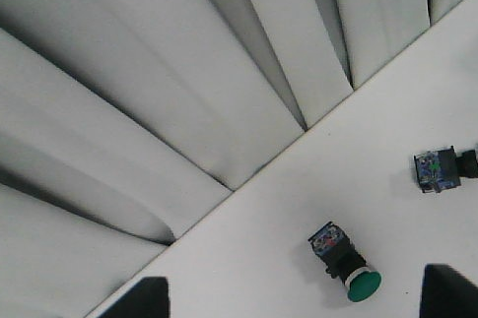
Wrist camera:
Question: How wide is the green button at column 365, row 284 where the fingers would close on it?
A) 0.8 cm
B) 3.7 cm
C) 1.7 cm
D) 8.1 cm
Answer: B) 3.7 cm

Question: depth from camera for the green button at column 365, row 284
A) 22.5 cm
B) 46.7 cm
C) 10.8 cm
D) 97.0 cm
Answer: B) 46.7 cm

